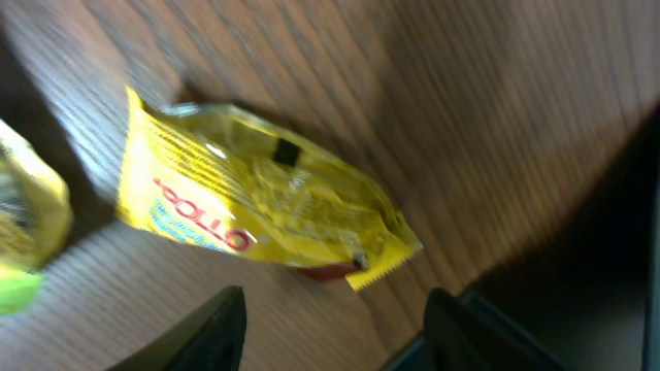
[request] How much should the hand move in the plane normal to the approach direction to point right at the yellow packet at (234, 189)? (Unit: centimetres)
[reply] Go 3 centimetres left and 3 centimetres up.
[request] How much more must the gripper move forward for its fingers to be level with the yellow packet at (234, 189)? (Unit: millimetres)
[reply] 20 millimetres.
